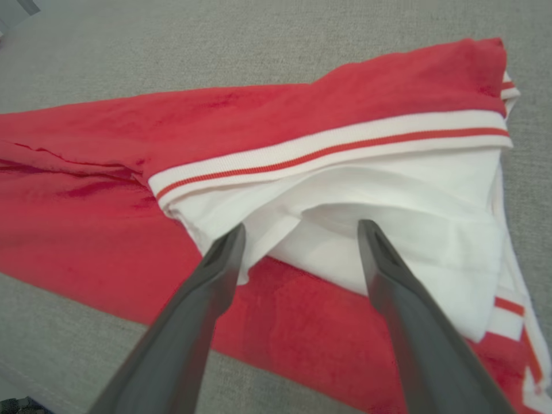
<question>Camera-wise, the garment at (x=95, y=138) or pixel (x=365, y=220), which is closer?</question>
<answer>pixel (x=365, y=220)</answer>
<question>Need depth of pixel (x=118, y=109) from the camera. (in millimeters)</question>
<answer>approx. 197 mm</answer>
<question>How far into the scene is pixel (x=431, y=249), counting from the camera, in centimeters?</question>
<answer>approx. 10.1 cm</answer>
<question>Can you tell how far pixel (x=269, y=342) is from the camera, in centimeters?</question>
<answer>approx. 11.6 cm</answer>
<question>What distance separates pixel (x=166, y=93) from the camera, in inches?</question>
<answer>approx. 7.5 in</answer>
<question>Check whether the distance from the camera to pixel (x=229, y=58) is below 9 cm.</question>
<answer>nope</answer>
